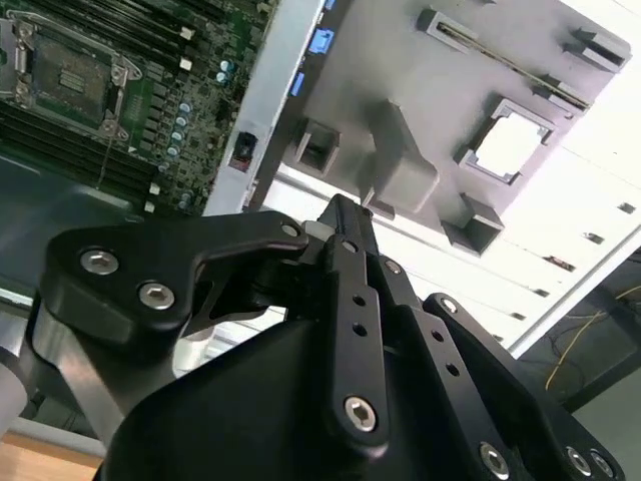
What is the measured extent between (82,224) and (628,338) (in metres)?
1.919

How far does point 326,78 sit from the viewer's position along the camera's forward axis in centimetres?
32.4

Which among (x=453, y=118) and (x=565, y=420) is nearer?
(x=565, y=420)

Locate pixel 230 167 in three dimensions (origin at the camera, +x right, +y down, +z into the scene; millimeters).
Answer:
(-43, -35, 195)

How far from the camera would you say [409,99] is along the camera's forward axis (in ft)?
1.085

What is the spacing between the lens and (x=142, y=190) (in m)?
0.368

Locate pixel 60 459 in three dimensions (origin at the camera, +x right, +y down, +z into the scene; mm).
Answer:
(-791, 676, 1199)

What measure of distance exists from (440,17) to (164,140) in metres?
0.241

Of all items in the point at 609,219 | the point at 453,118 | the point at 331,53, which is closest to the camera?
the point at 331,53

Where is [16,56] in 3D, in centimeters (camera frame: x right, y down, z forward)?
(-23.5, -14.1, 30.5)

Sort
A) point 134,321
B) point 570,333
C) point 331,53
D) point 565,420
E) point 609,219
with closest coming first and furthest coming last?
1. point 134,321
2. point 565,420
3. point 331,53
4. point 609,219
5. point 570,333

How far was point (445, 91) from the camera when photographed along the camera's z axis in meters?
0.326

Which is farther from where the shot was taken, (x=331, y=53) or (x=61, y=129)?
(x=61, y=129)

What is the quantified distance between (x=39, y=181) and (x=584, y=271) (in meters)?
0.546

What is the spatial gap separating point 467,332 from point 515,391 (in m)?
0.019

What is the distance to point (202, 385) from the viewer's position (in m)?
0.064

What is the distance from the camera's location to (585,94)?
0.322 metres

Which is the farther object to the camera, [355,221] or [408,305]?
[355,221]

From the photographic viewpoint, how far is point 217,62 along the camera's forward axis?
30.9 centimetres

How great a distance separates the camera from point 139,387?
0.066 m

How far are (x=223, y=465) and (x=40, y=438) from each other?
162.0 cm

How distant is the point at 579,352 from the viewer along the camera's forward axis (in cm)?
160.3

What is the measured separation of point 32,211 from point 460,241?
1.208 feet
